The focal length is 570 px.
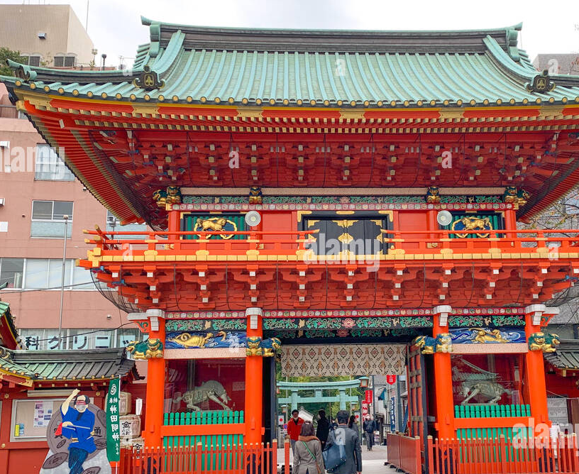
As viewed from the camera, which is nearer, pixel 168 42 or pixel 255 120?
pixel 255 120

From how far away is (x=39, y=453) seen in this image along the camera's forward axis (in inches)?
640

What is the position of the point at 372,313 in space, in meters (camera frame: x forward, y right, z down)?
(14.80, 2.20, 2.03)

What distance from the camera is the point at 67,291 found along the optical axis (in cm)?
3156

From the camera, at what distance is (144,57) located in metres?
18.8

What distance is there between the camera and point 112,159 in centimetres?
1548

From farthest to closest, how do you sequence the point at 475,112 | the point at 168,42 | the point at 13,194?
the point at 13,194, the point at 168,42, the point at 475,112

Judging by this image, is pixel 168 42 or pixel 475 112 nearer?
pixel 475 112

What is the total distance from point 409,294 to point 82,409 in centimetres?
816

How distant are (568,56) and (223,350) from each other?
117 feet

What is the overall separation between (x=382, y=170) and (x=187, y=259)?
571 centimetres

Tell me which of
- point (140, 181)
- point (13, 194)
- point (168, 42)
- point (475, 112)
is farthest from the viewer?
point (13, 194)

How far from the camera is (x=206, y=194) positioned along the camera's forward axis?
52.3 ft

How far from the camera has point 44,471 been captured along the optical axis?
12.5 m

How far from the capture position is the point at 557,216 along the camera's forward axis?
2588 cm

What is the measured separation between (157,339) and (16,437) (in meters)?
5.59

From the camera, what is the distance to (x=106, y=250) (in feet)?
46.4

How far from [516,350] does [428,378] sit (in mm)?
2694

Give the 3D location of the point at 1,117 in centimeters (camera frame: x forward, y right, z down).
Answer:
(3544, -1654, -681)

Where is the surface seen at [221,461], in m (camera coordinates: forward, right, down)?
(13.50, -1.63, 5.40)

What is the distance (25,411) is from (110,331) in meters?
15.2

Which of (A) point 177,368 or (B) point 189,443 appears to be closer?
(B) point 189,443

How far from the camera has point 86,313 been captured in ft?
103
